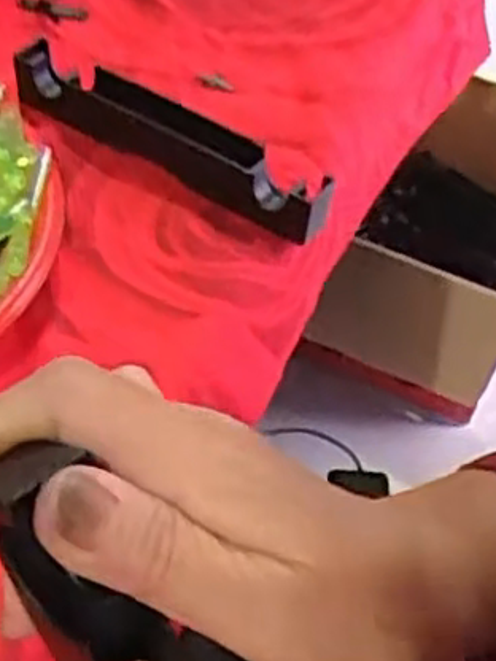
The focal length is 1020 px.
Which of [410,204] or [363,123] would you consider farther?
[410,204]

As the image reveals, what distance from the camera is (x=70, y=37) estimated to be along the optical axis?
0.65 metres

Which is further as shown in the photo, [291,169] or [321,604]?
[291,169]

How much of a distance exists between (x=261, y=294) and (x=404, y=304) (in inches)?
22.05

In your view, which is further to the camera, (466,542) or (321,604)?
(466,542)

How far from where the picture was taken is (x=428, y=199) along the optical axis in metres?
1.31

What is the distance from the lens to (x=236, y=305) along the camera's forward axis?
51.5 centimetres

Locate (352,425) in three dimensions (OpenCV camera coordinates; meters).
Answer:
(0.111, 0.103, 1.118)

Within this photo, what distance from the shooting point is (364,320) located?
3.472ft

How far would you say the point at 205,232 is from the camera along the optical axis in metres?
0.54

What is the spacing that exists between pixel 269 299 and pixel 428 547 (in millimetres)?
279

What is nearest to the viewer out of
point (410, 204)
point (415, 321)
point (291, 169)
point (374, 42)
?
point (291, 169)

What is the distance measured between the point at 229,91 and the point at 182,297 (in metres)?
0.17

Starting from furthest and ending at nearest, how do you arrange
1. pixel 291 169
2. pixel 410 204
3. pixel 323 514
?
1. pixel 410 204
2. pixel 291 169
3. pixel 323 514

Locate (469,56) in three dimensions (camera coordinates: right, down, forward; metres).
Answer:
(0.173, -0.213, 0.885)

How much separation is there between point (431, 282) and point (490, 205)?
36.6cm

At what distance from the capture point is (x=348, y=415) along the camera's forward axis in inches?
43.83

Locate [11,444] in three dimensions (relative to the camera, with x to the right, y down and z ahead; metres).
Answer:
(-0.056, 0.027, 0.239)

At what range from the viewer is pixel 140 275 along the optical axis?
0.51 m

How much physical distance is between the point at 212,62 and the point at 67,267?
0.20 m

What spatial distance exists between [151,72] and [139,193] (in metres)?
0.11

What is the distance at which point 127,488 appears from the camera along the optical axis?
0.746 feet

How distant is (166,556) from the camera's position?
22.1cm
